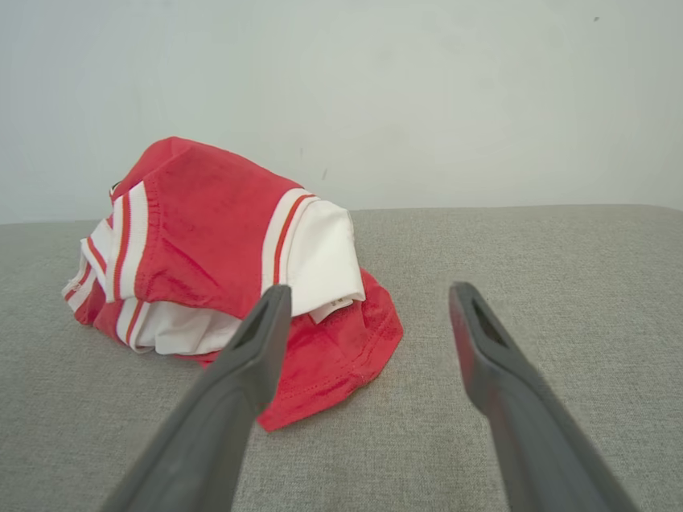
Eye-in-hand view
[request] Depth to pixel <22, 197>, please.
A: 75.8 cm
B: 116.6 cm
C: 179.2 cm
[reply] A
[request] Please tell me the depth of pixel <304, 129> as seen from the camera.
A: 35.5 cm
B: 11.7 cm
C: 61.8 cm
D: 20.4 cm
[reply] C
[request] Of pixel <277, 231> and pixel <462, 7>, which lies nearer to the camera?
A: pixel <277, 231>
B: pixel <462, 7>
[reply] A
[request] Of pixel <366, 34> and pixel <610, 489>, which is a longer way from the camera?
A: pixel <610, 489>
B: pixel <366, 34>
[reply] B
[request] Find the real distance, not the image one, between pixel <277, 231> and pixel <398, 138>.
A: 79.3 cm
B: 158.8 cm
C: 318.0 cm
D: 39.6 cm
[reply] D
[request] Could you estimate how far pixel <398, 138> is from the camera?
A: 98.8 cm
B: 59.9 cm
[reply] B
